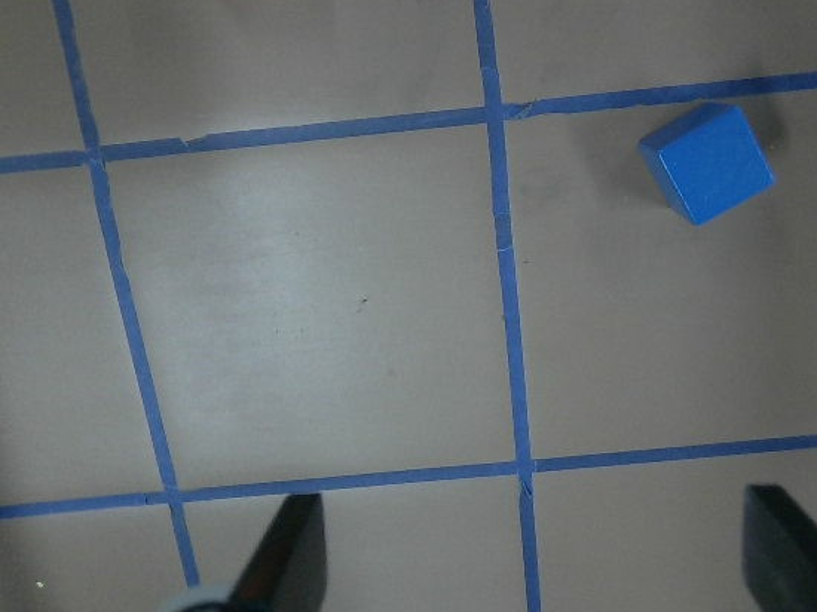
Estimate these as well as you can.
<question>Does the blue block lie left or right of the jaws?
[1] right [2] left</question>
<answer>1</answer>
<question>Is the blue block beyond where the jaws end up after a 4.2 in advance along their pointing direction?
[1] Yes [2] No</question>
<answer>1</answer>
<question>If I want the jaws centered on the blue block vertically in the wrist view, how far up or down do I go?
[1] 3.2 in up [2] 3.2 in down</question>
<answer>1</answer>
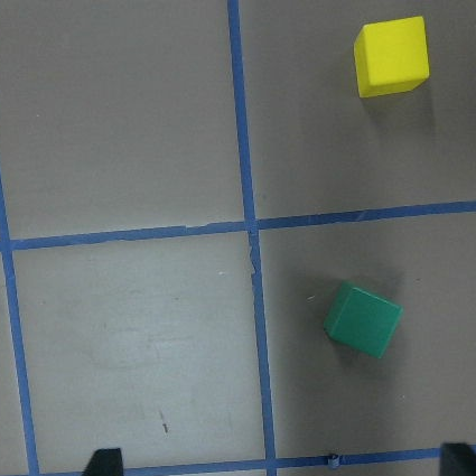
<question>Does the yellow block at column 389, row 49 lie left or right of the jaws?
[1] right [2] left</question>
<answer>1</answer>
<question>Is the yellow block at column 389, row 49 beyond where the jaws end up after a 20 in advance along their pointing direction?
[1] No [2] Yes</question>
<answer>1</answer>
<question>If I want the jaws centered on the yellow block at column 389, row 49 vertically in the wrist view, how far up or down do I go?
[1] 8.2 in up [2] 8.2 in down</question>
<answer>1</answer>
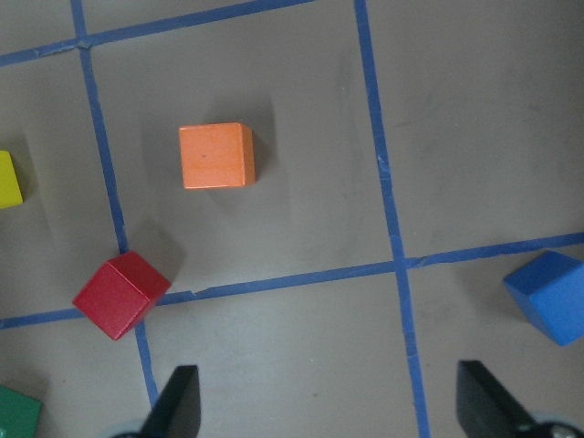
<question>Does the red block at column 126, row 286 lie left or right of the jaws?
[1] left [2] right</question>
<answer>1</answer>
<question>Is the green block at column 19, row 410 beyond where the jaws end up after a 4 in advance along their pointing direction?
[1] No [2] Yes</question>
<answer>2</answer>
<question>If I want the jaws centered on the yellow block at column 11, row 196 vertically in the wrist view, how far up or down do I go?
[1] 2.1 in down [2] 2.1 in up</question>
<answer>2</answer>
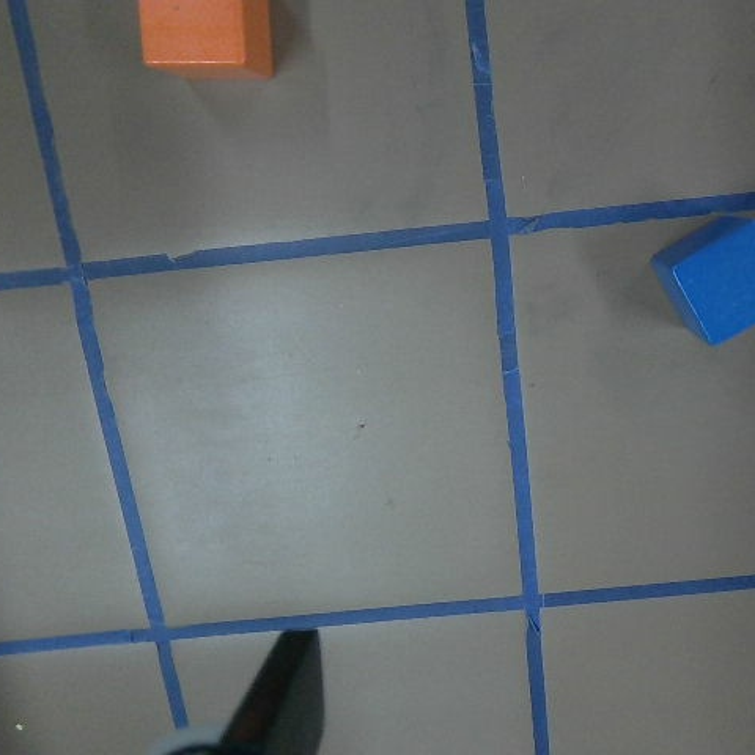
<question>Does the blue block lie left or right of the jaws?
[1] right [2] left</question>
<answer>1</answer>
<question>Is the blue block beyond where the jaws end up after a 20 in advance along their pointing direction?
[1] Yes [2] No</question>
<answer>2</answer>
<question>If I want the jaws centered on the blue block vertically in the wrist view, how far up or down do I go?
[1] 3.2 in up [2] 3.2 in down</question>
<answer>1</answer>
